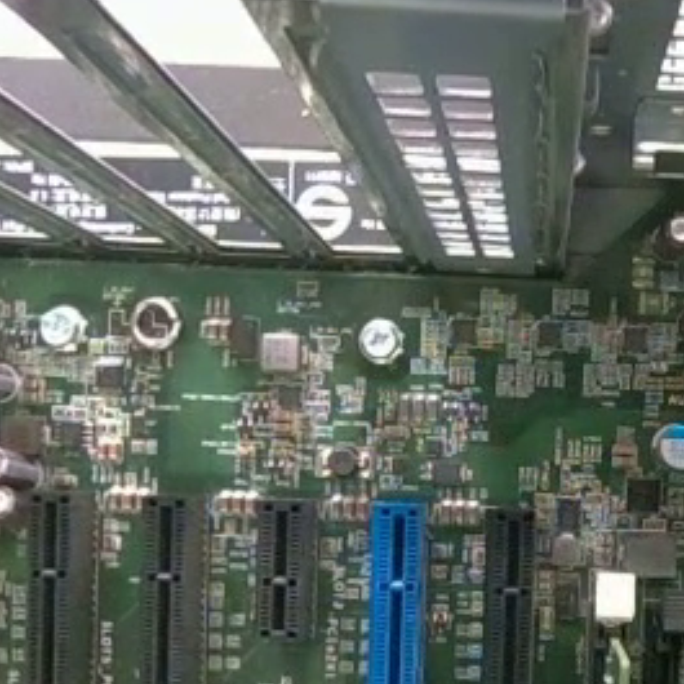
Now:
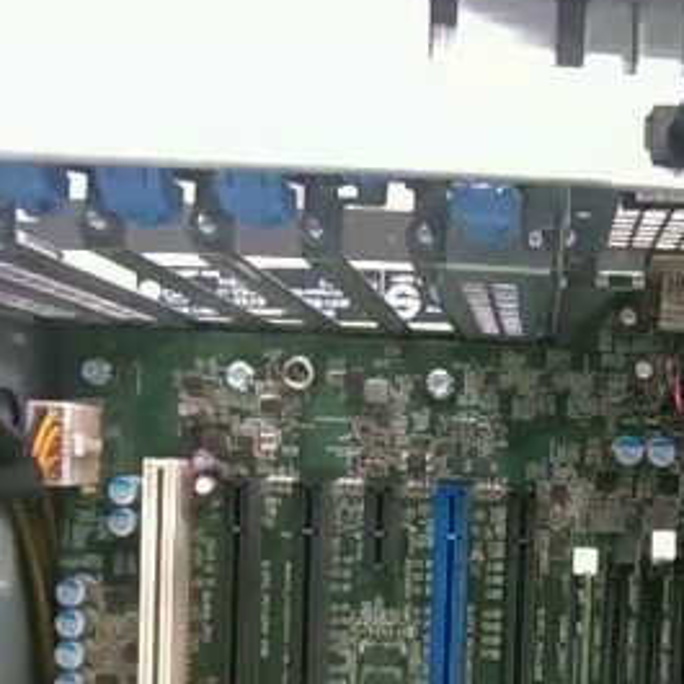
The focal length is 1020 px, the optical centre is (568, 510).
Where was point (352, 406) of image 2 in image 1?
[241, 376]
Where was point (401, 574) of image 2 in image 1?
[320, 641]
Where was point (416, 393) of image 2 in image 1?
[344, 356]
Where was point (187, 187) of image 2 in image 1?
out of view
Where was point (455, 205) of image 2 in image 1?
out of view
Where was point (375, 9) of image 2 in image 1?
out of view
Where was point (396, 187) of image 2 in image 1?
out of view
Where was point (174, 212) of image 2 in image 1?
out of view
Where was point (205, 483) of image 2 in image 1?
out of view
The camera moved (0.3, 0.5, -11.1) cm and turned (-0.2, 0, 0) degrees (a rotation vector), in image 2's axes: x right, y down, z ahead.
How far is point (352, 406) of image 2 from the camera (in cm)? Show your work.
Same point in image 1: (241, 376)
Lens distortion: small
With the camera's turn undone = (241, 376) rotated by (0.2, 0, 0) degrees = (241, 372)
Shift in x = 241 - 352 = -111 px
Pixels from centre = 241 - 568 = -327 px
Depth = (focal length * move right - pixels from centre * move ahead) / shift = (1020 * 0.3 - (-327) * (-11.1)) / (-111) = (306 - 3629.7) / (-111) = -3323.7 / (-111) = 29.9 cm
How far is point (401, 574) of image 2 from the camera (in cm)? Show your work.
Same point in image 1: (320, 641)
Lens distortion: small
With the camera's turn undone = (320, 641) rotated by (0.2, 0, 0) degrees = (320, 637)
Shift in x = 320 - 401 = -81 px
Pixels from centre = 320 - 568 = -248 px
Depth = (focal length * move right - pixels from centre * move ahead) / shift = (1020 * 0.3 - (-248) * (-11.1)) / (-81) = (306 - 2752.8) / (-81) = -2446.8 / (-81) = 30.2 cm
